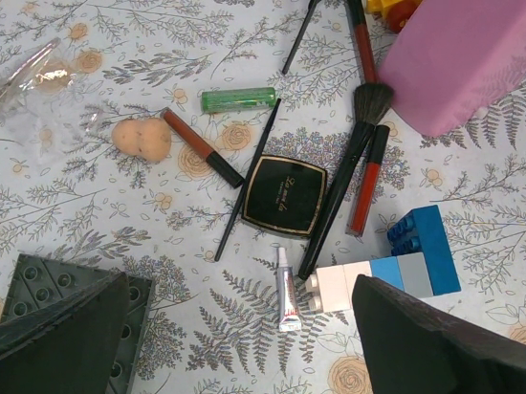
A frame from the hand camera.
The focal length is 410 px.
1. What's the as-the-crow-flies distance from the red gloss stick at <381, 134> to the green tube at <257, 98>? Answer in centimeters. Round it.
12 centimeters
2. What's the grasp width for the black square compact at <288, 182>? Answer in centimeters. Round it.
6 centimeters
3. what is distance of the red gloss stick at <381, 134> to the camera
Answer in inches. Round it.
14 inches
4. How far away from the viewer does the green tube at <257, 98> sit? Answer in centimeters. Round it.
38 centimeters
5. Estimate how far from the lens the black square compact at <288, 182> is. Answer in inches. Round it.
14 inches
